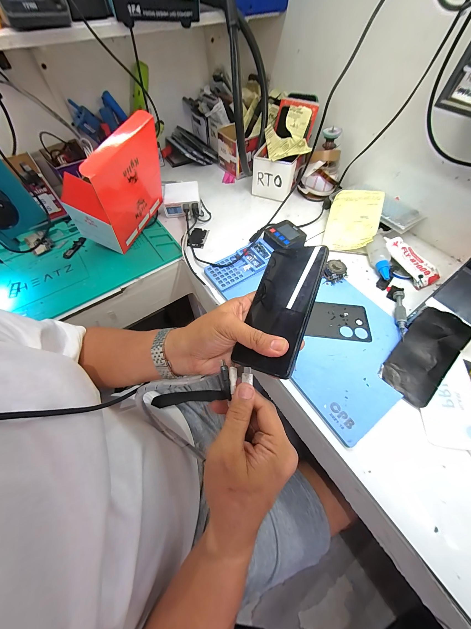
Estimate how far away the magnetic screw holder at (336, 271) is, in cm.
43.4
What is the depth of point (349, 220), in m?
0.488
